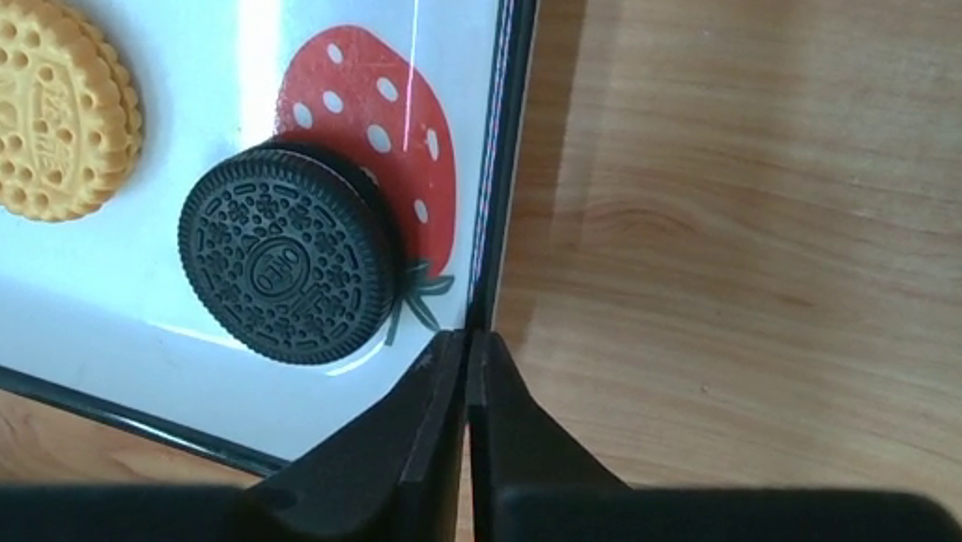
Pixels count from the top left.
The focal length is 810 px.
How far in front of the tool tip does the round cookie at (27, 83) sit along the approach axis, ignoring sideways offset? -> 48 millimetres
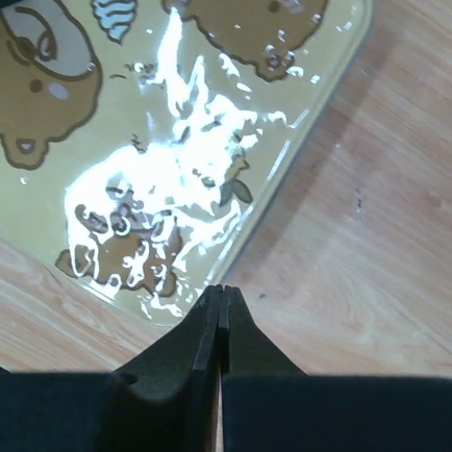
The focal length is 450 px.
How far in front of the tool tip does the square yellow bear-printed tin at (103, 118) sit along the approach axis, ignoring sideways offset? -> 90 millimetres
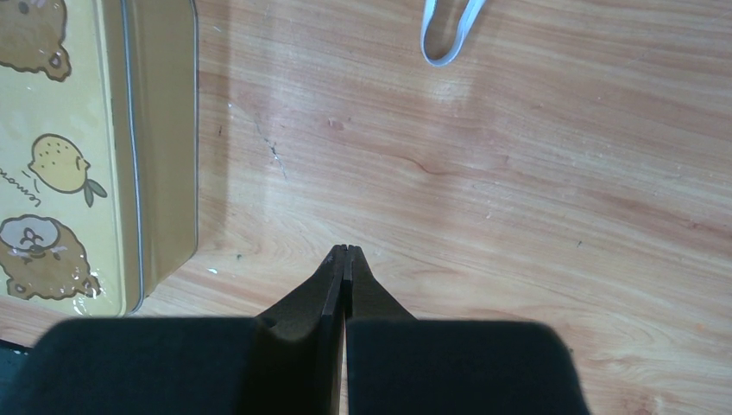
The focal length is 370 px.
How far in front of the tool tip does the square yellow bear-printed tin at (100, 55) sit along the approach axis, ignoring sideways offset? -> 63 millimetres
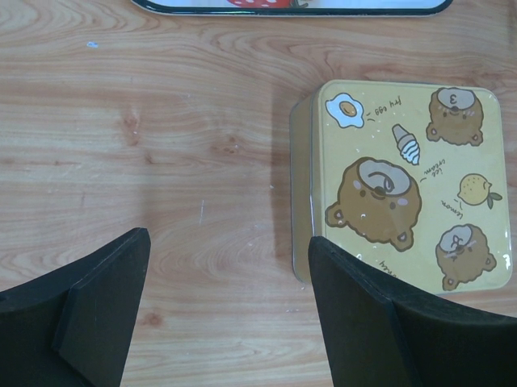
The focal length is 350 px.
How far in front of the tool tip does the square yellow bear-printed tin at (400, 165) sit along the approach axis, ignoring sideways offset? -> 130 millimetres
